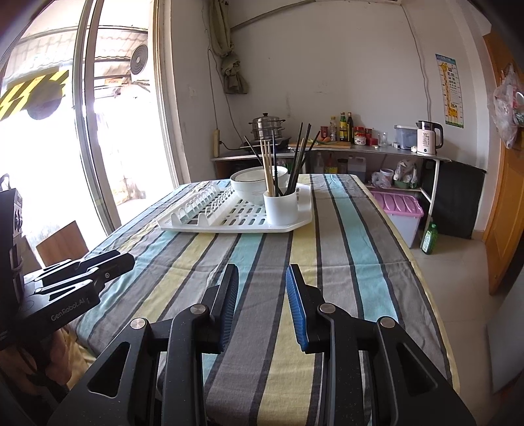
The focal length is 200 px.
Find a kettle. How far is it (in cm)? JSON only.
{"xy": [426, 148], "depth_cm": 93.2}
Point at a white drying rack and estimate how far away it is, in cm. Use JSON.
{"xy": [217, 210], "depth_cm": 48.9}
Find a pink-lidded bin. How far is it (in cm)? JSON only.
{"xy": [402, 209], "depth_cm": 118.5}
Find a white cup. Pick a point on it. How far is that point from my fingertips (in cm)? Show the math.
Where the fingertips would meet: pixel (262, 275), depth ~ 12.9 cm
White cup: pixel (281, 209), depth ~ 39.0 cm
Forward = object depth - fingertip depth = 39.0 - 12.9 = 26.1 cm
Right of the fingertips ~ 3.9 cm
Down from the fingertips ~ -5.7 cm
Distance = sqrt(forward**2 + right**2 + down**2) = sqrt(26.1**2 + 3.9**2 + (-5.7)**2) = 27.0 cm
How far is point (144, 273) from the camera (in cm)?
32.2
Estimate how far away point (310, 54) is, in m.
1.301
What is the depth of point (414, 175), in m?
1.265
